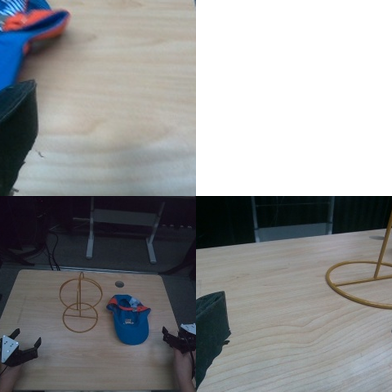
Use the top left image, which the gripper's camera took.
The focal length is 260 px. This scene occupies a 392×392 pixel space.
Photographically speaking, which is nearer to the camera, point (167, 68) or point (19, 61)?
point (19, 61)

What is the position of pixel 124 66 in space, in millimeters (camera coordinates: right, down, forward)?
(24, -28, 223)

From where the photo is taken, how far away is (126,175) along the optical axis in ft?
0.537

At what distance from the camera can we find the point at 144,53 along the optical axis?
23.4cm

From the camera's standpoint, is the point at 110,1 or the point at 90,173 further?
the point at 110,1

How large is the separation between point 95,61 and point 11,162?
0.162 metres

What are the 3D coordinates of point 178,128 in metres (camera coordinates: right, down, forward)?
(0.059, 0.022, 0.184)

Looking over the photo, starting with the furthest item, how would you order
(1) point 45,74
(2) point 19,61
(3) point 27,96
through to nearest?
(1) point 45,74 > (2) point 19,61 > (3) point 27,96

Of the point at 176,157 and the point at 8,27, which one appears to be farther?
the point at 8,27

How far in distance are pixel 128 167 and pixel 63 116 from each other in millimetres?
60

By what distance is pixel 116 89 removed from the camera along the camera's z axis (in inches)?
8.16

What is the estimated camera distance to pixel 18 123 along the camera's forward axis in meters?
0.079

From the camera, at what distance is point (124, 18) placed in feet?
0.879

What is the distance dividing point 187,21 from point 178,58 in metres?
0.060

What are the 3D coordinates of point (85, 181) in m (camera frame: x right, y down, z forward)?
(-0.008, 0.052, 0.162)

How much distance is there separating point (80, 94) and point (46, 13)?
0.259 feet

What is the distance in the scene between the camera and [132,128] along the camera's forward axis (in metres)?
0.185

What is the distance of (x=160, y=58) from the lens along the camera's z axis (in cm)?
23.0

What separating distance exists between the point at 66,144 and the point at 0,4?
0.162 metres

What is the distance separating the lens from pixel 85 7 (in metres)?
0.282

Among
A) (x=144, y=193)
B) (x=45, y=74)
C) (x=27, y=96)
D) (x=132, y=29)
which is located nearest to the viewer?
(x=27, y=96)

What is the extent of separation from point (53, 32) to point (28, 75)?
0.043 metres

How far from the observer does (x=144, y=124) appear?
18.6 cm
